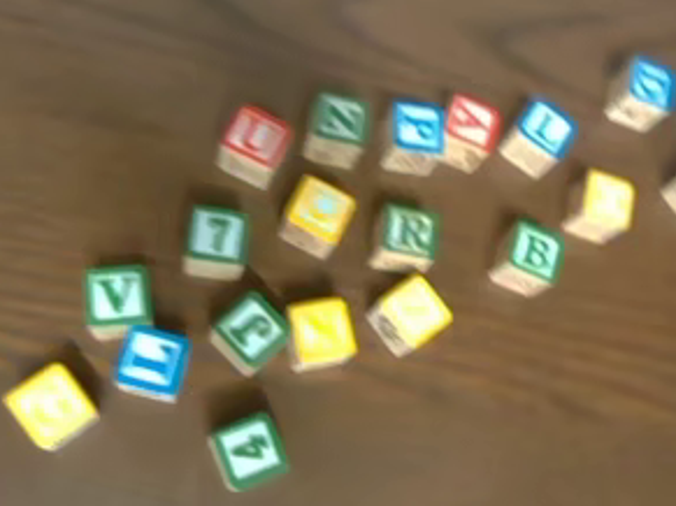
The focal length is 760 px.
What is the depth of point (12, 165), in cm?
41.2
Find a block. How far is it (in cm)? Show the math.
Location: (54, 411)
Opposite edges: (30, 378), (73, 436)
Apparent size = sqrt((73 - 30)^2 + (436 - 378)^2) = 72 px
Real size: about 3.5 cm
Distance = focal length * real size / apparent size = 760 * 3.5 / 72 = 36.9 cm
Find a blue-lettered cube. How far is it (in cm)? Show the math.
Location: (152, 356)
Opposite edges: (144, 396), (160, 331)
Apparent size = sqrt((160 - 144)^2 + (396 - 331)^2) = 67 px
Real size: about 3.3 cm
Distance = focal length * real size / apparent size = 760 * 3.3 / 67 = 37.4 cm
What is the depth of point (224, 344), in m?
0.390
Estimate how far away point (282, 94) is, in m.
0.460
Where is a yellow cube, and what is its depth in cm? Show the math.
Location: (324, 342)
Opposite edges: (315, 299), (326, 366)
Apparent size = sqrt((326 - 315)^2 + (366 - 299)^2) = 68 px
Real size: about 3.5 cm
Distance = focal length * real size / apparent size = 760 * 3.5 / 68 = 39.1 cm
